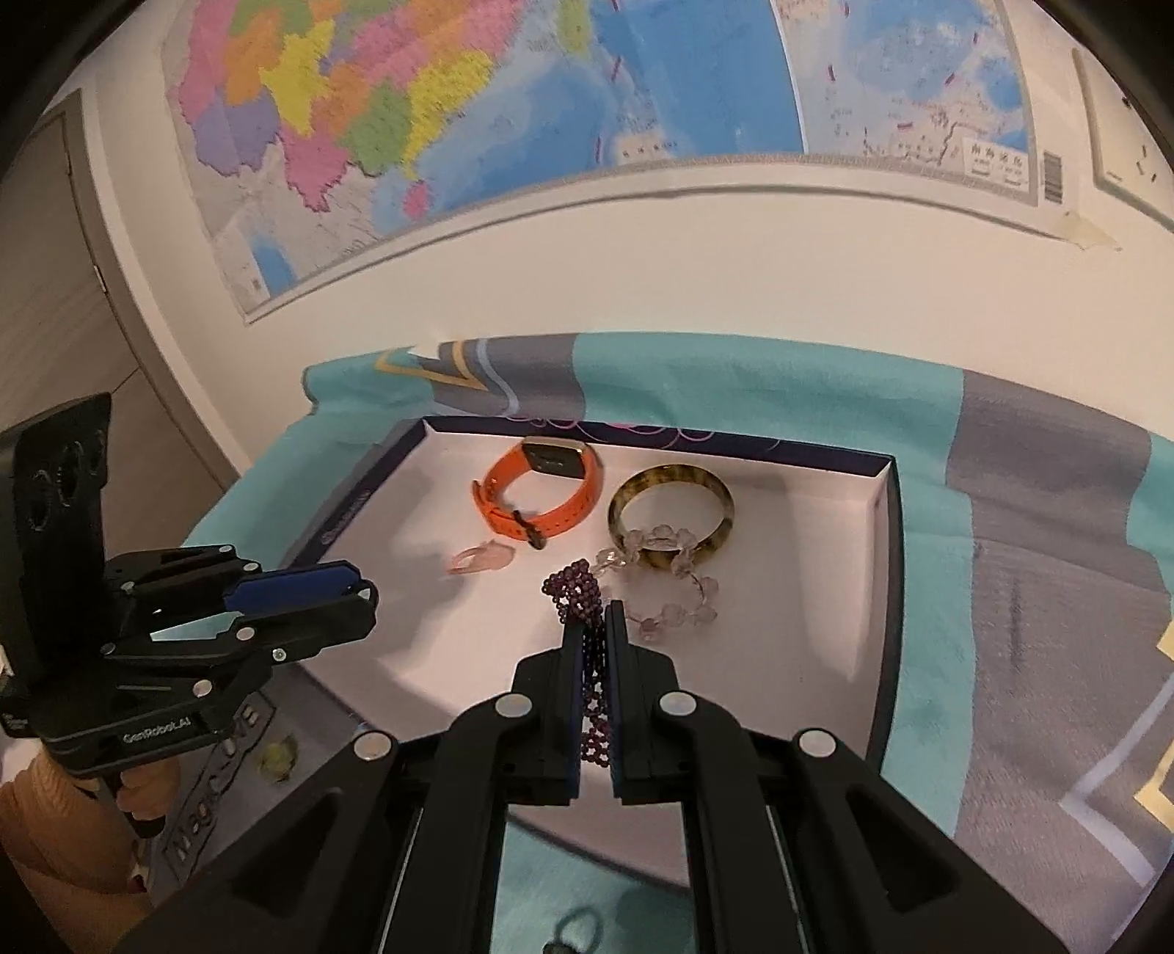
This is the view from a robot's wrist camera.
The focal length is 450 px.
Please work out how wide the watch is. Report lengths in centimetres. ~6.8 centimeters.
